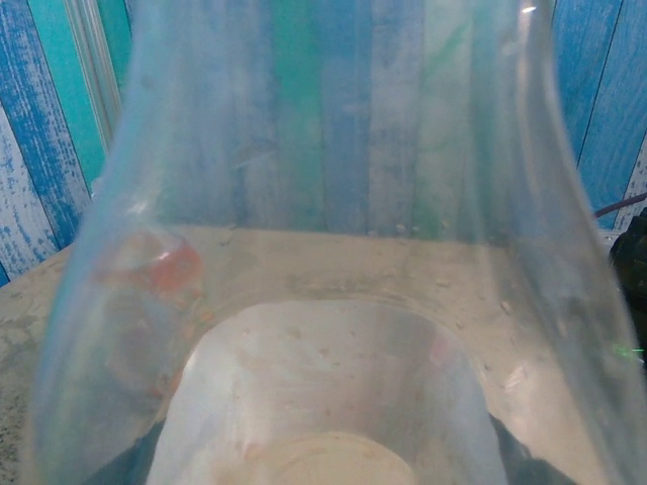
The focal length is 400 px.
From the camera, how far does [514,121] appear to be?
752mm

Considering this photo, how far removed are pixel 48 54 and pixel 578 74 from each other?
0.794 metres

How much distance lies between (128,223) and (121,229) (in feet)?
0.055

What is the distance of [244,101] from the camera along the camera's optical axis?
0.754m

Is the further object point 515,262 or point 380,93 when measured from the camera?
point 380,93

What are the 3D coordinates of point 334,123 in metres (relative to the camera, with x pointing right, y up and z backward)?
(0.017, 0.229, -0.757)

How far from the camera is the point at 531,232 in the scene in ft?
2.278

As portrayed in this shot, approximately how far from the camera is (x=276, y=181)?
768 mm

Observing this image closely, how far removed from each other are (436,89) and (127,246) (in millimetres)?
629

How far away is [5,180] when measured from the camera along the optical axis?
0.553m

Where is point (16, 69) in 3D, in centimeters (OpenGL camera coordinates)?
(-44.3, 24.9, -56.0)

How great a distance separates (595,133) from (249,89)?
0.591 meters

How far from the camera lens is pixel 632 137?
585mm

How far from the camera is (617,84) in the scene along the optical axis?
21.87 inches

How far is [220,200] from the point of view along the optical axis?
2.486ft

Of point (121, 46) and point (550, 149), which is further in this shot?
point (550, 149)
